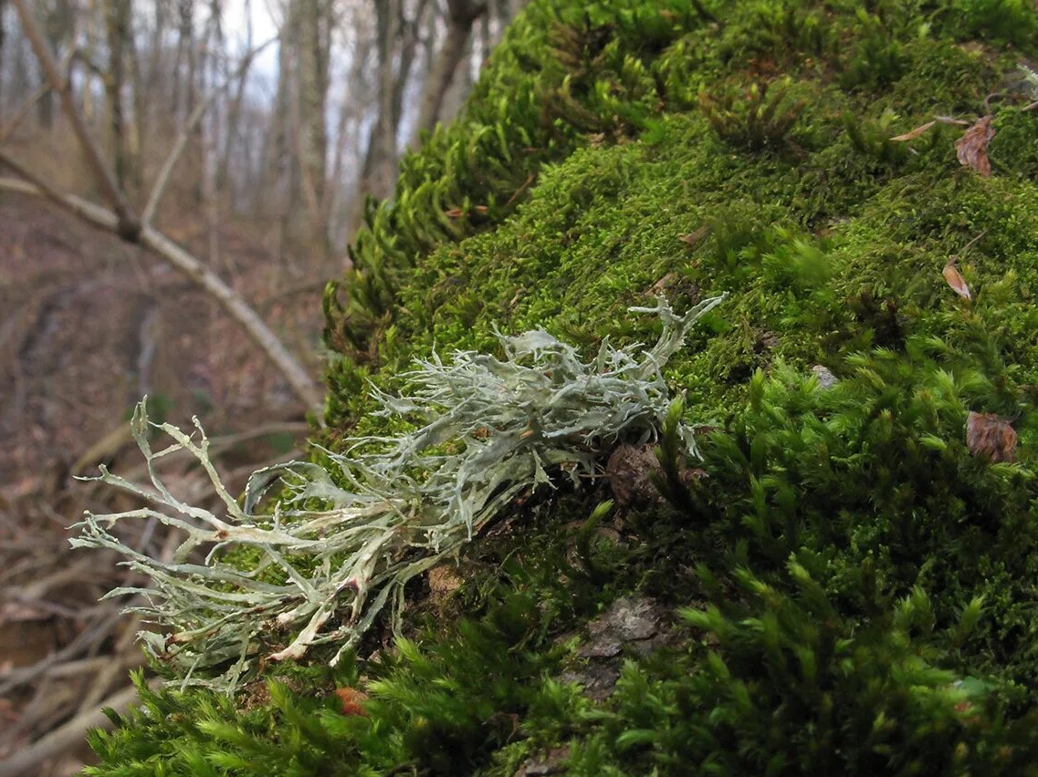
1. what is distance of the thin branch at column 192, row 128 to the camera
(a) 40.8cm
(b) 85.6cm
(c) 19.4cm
(b)
